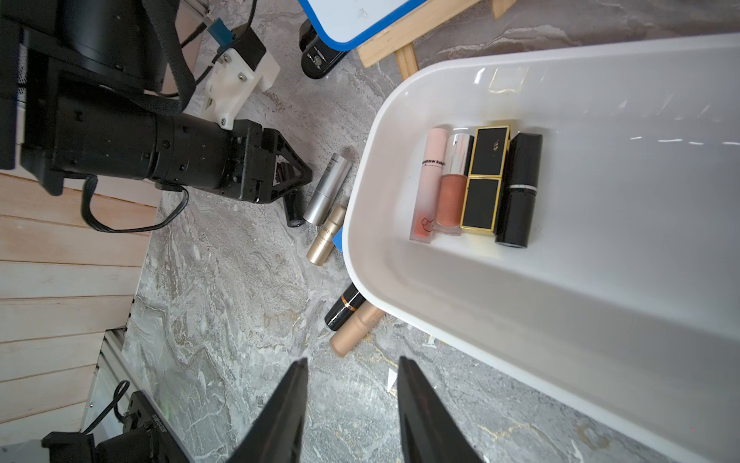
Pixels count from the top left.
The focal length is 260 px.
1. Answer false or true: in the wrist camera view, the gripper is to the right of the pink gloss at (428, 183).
False
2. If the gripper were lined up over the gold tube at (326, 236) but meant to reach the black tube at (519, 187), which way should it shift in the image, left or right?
Right
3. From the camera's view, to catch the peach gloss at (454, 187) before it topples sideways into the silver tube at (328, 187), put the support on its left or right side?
Left
